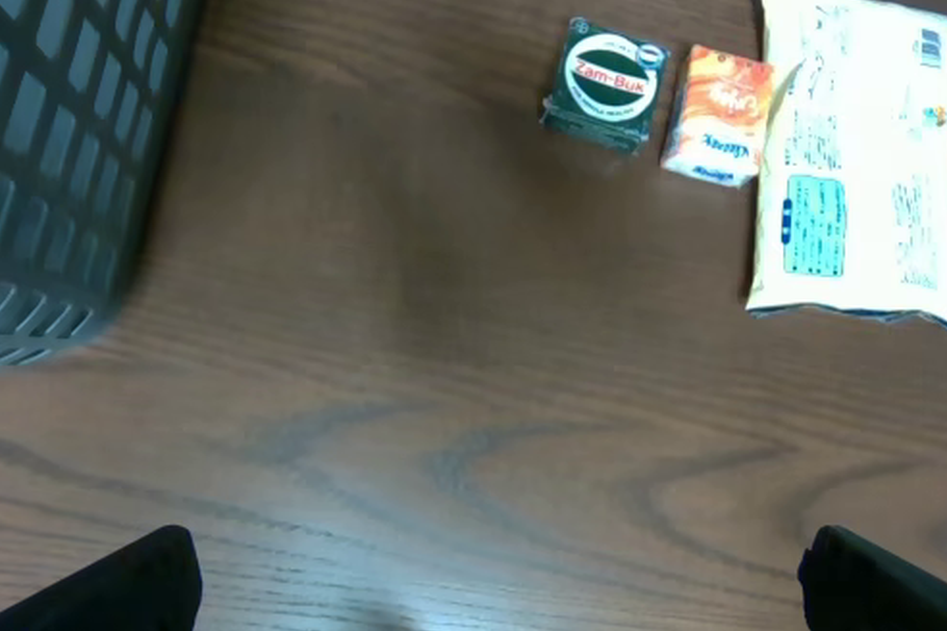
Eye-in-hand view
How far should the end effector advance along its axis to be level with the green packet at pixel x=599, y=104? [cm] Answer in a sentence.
The forward offset of the green packet at pixel x=599, y=104 from the gripper's fingertips along the gripper's pointing direction is 31.4 centimeters.
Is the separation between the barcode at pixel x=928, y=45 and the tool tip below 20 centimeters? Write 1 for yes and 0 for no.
0
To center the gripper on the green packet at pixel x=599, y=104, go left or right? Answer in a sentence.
With the gripper as reference, the green packet at pixel x=599, y=104 sits to the right.
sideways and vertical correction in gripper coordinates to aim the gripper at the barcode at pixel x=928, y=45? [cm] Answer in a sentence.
To line the gripper up with the barcode at pixel x=928, y=45 in its own frame, it should move 26.4 centimeters to the right and 7.0 centimeters up.
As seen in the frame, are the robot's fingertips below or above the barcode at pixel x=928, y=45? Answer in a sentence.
In the frame, the robot's fingertips are below the barcode at pixel x=928, y=45.
